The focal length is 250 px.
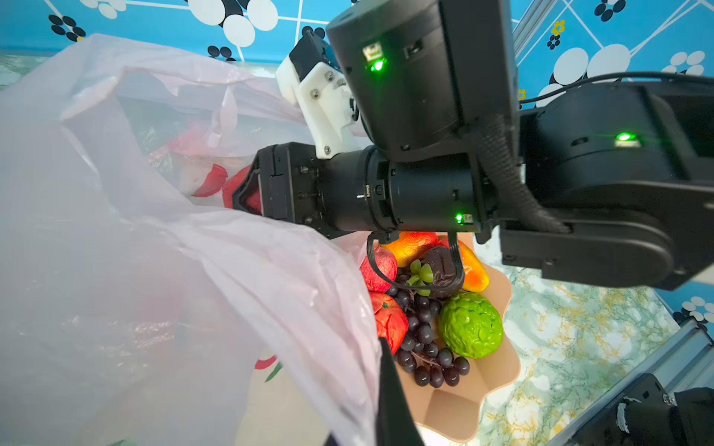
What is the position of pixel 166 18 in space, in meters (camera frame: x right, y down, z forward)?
(-0.362, -0.309, 0.435)

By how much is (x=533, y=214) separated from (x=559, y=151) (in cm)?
2.7

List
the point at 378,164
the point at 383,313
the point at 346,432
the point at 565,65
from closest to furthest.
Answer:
the point at 346,432, the point at 378,164, the point at 383,313, the point at 565,65

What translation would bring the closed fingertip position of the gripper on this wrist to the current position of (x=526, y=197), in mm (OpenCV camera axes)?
(59, -54, 1)

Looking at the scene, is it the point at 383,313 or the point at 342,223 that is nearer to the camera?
the point at 342,223

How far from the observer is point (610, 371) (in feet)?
1.30

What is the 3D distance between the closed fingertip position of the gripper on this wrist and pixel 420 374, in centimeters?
23.9

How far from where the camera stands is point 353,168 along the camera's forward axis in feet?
0.49

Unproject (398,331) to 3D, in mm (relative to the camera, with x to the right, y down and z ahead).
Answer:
(25, 114, 244)

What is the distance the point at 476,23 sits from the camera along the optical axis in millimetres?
77

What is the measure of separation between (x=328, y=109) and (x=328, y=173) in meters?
0.04

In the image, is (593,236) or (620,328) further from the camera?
(620,328)

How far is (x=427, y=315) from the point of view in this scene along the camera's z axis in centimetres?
29.5

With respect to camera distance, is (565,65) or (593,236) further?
(565,65)

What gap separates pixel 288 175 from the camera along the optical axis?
0.14m

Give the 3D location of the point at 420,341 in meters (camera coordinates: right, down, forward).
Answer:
(0.054, 0.144, 0.286)

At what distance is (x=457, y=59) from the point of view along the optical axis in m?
0.08

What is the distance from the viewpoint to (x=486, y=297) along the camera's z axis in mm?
342

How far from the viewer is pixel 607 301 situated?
46.2cm

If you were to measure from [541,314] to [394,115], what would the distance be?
456 millimetres

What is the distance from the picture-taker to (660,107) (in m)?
0.09

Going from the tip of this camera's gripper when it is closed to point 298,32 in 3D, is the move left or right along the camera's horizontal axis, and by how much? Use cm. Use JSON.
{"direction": "left", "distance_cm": 15.5}

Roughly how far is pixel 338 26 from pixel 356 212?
89 mm

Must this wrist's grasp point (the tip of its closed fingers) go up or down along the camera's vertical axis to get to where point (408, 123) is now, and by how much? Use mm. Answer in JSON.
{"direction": "up", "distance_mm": 83}

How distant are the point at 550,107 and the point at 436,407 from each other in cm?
29.1

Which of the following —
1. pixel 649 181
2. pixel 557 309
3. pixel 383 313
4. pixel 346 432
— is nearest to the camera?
pixel 346 432

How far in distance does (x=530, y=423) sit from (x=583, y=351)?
15.7 cm
